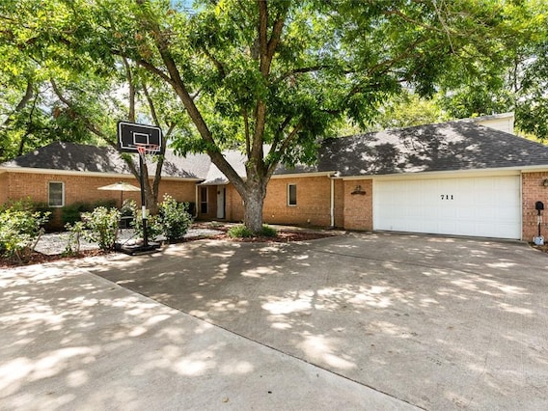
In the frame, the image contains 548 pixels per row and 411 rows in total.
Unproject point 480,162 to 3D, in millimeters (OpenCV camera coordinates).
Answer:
(7126, -1474, 10679)

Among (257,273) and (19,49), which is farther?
(19,49)

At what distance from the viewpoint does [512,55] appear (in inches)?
374

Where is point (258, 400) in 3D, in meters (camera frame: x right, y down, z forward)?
(-0.12, 1.50, 2.43)

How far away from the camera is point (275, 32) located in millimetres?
10028

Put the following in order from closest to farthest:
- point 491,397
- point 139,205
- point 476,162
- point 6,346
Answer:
point 491,397
point 6,346
point 476,162
point 139,205

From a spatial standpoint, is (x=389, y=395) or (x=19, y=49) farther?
(x=19, y=49)

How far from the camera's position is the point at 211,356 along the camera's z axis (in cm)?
315

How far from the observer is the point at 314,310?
4394 millimetres

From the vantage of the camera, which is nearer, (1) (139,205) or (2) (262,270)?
(2) (262,270)

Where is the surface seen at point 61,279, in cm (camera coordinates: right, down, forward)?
(-414, 144, 632)

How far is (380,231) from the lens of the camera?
13409 mm

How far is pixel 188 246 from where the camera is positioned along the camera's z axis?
9924 mm

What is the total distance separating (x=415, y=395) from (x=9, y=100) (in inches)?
983

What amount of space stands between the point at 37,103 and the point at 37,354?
21.3 meters

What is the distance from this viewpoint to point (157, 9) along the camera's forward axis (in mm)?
9204

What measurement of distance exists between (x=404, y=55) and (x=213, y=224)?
12.3m

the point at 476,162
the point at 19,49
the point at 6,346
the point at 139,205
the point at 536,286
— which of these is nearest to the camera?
the point at 6,346

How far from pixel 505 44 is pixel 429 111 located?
17365mm

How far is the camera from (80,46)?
26.8 feet

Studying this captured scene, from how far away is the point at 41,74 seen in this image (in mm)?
11965

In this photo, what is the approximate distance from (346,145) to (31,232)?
13220 mm

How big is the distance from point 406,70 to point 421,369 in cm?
1014
